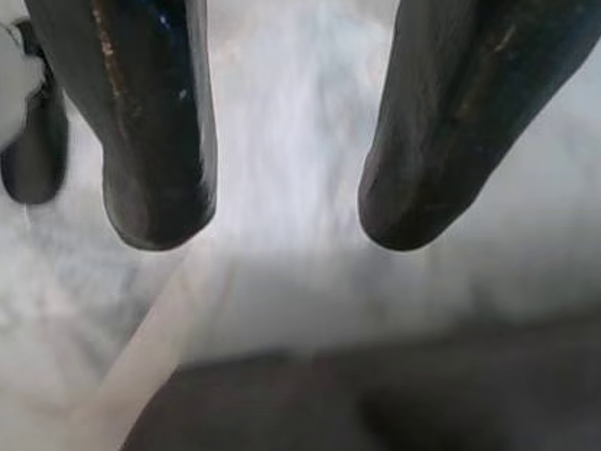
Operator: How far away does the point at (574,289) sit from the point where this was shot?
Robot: 847 millimeters
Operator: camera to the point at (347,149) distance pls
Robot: 685 millimeters
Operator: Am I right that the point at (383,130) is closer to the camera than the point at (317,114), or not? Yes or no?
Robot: yes
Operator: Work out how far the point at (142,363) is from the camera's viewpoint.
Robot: 641 millimeters
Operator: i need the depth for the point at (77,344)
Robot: 620 millimeters
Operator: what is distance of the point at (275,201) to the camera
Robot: 667 millimeters
